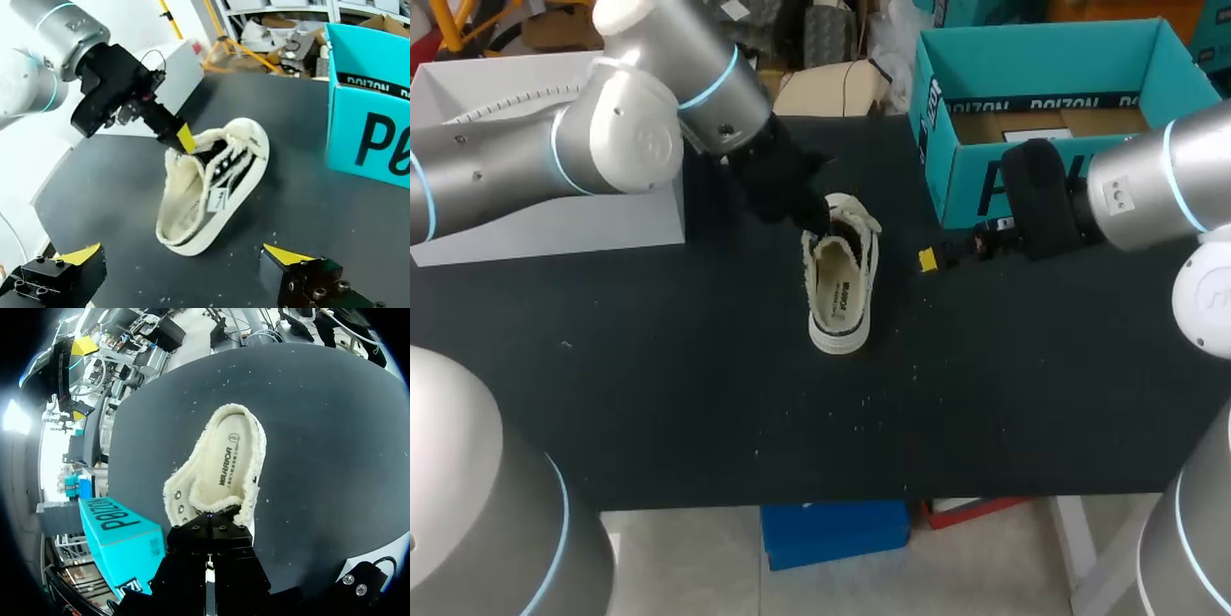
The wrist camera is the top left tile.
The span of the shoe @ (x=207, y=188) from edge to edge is 5 in.
